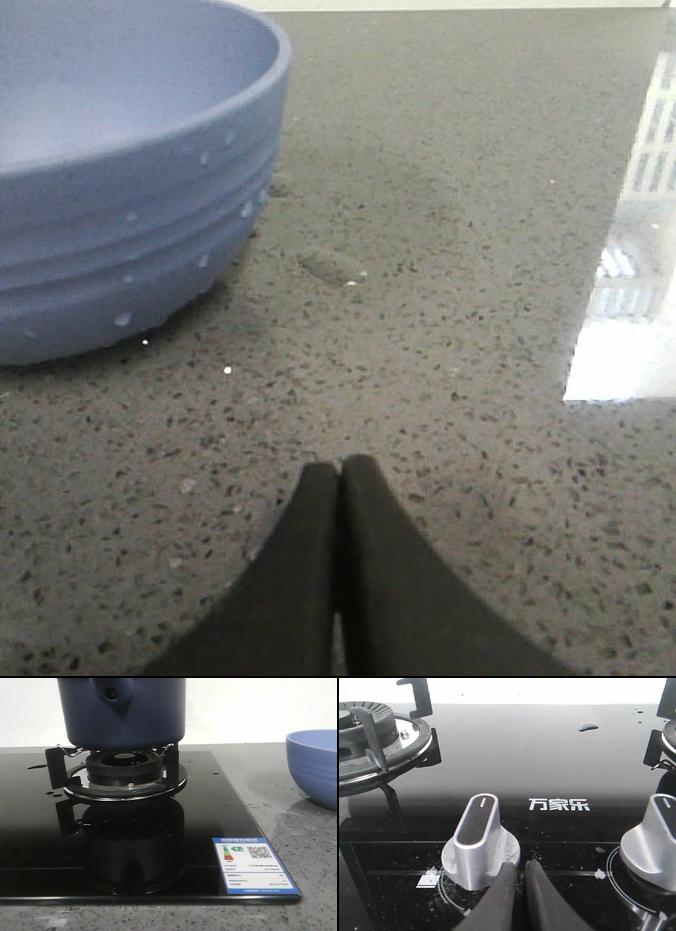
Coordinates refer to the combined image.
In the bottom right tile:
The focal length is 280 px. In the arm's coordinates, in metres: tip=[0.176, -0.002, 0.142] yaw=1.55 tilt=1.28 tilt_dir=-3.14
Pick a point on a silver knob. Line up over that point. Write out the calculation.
Silver knob: pixel (479, 842)
Going straight down, the gripper lands at: (520, 925)
Offset right in the image ≈ -0.018 m
Offset up in the image ≈ 0.017 m
Image right, in the arm's axes = (cos(yaw), sin(yaw)) = (cos(1.55), sin(1.55)) = (0.021, 1.000)
Image up, in the arm's axes = (-sin(yaw), cos(yaw)) = (-1.000, 0.021)
Move = offset right × image right + offset up × image up = -0.018 × (0.021, 1.000) + 0.017 × (-1.000, 0.021) = (-0.017, -0.018) m
Goal = tip + move = (0.176, -0.002) + (-0.017, -0.018) = (0.159, -0.020) m
Distance to move = √((-0.017)² + (-0.018)²) = 0.025 m
Already lined up (within 0.02 m)? 0.025 ≥ 0.02, so no
